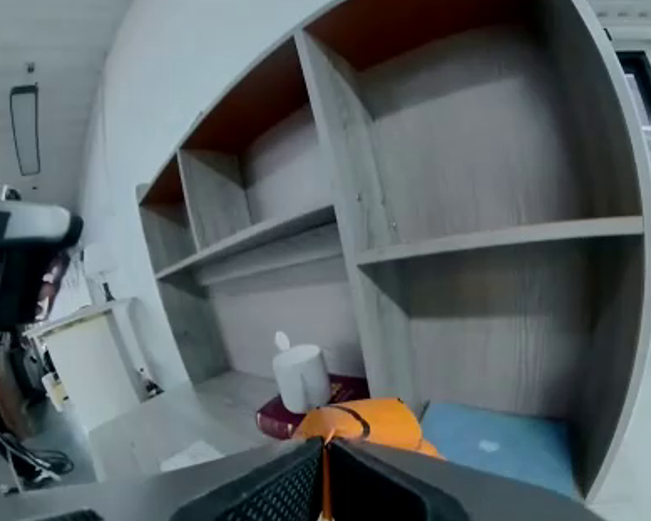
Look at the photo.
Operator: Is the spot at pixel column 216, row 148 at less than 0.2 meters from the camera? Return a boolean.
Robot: False
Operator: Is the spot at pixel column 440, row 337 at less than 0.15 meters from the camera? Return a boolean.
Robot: False
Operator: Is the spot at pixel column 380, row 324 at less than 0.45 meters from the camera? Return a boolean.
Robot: True
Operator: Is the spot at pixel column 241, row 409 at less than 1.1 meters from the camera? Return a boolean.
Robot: True
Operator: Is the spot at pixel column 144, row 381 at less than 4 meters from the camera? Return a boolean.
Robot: True
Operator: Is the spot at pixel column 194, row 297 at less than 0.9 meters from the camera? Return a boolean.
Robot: True
